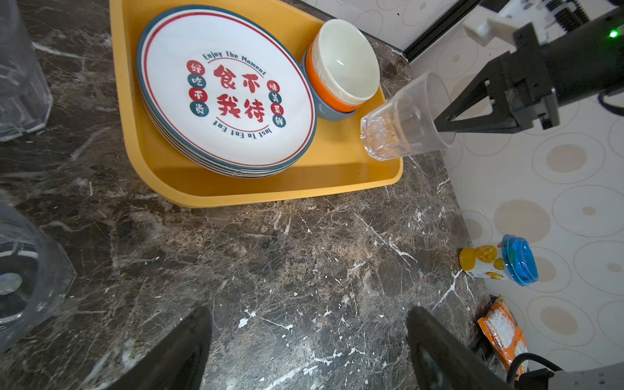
**Question:** Is the gripper currently left of the cup? Write 1 for yes and 0 for no.
**Answer:** 1

**Question:** Determine whether the yellow-orange plastic bin at x=334, y=168 lies to the left or right of the gripper fingers in image coordinates.
**Answer:** right

**Question:** Would moving the gripper ahead by 0.18 metres carry its fingertips past the yellow-orange plastic bin at x=334, y=168? Write 1 for yes and 0 for no.
**Answer:** 0

